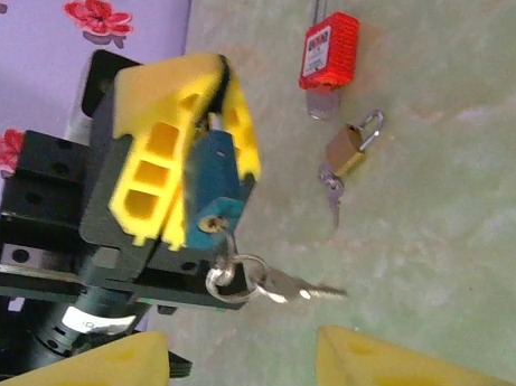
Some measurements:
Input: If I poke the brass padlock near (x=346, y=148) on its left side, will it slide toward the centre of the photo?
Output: No
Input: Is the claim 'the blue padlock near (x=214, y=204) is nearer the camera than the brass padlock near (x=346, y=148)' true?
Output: Yes
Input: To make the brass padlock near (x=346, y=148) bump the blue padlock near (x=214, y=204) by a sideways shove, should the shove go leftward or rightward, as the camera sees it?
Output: Leftward
